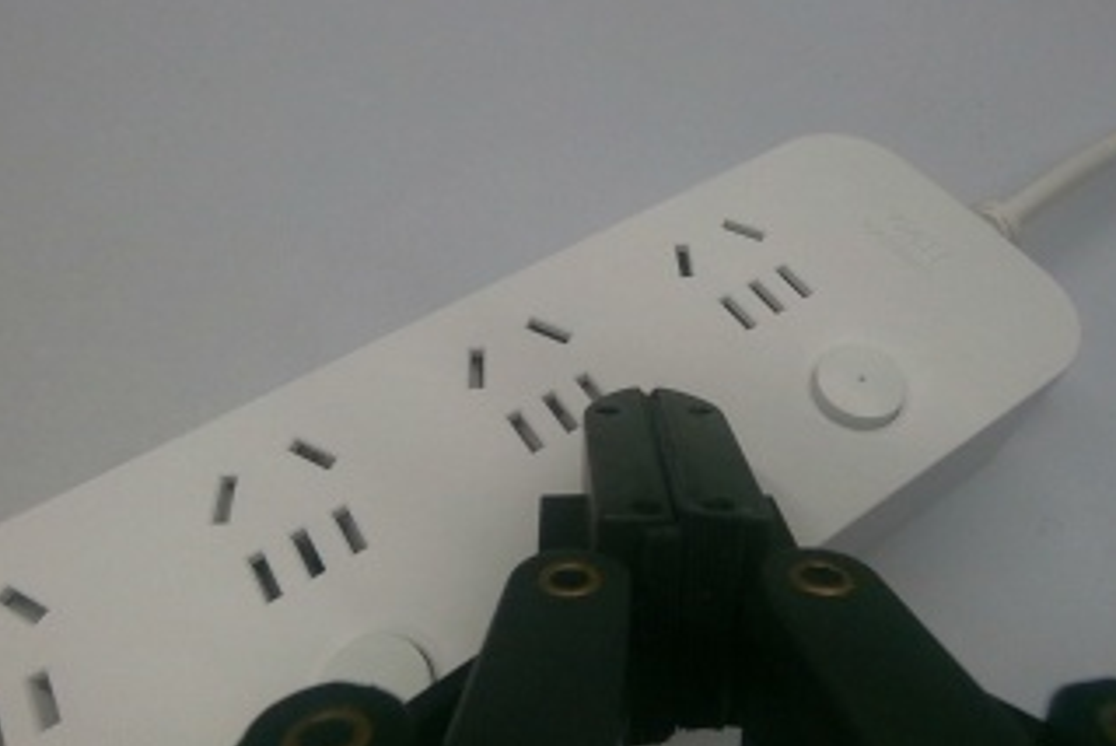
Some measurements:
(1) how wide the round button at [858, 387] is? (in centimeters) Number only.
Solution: 1.4
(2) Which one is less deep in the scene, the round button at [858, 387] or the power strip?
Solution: power strip
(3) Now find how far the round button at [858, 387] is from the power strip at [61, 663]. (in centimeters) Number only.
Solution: 11.8
